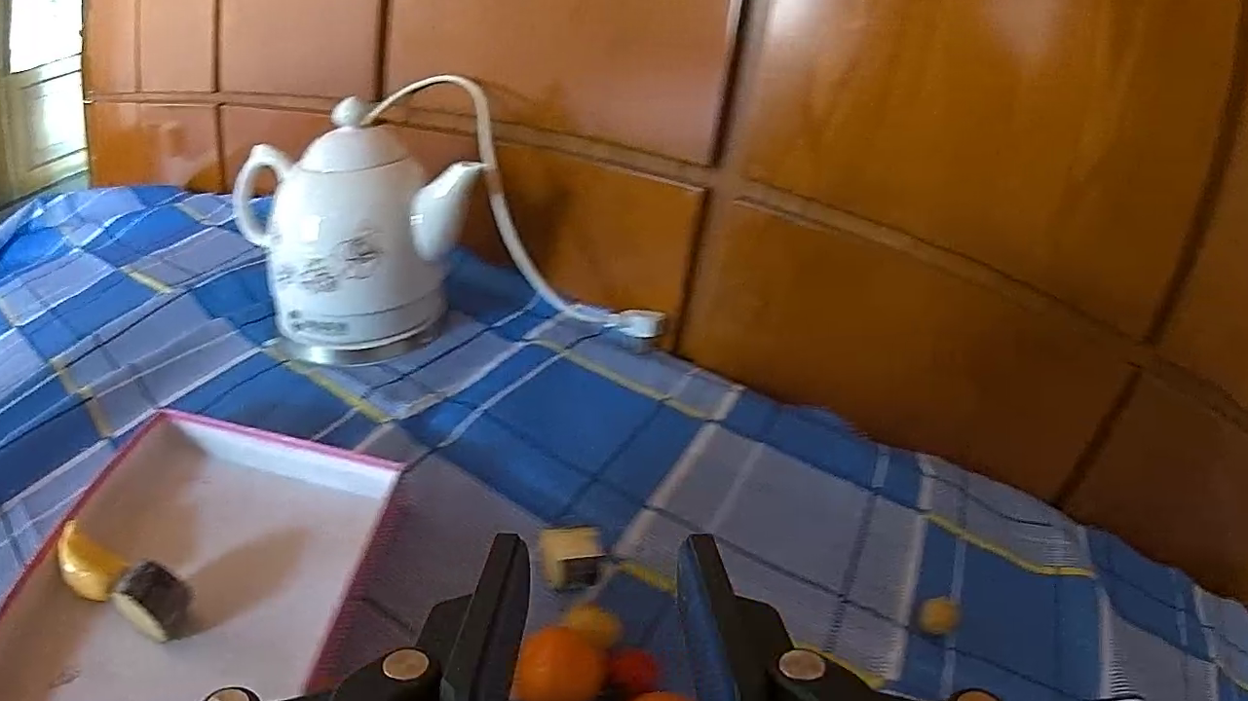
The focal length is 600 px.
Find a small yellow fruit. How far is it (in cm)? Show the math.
Pixel: (601, 627)
Opposite edges: (570, 608), (620, 639)
Size in the image = √((620 - 570)² + (639 - 608)²) = 59 px
Real size ≈ 2.8 cm
Depth = focal length · real size / size in the image = 600 · 2.8 / 59 = 28.5 cm
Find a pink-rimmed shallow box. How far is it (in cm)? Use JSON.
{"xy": [271, 526], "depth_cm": 30.0}
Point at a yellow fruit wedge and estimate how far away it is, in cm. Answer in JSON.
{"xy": [103, 570], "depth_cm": 22.3}
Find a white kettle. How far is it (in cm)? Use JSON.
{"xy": [358, 236], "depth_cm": 39.7}
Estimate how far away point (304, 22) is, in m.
0.559
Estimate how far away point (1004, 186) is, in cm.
34.2
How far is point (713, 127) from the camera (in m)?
0.432
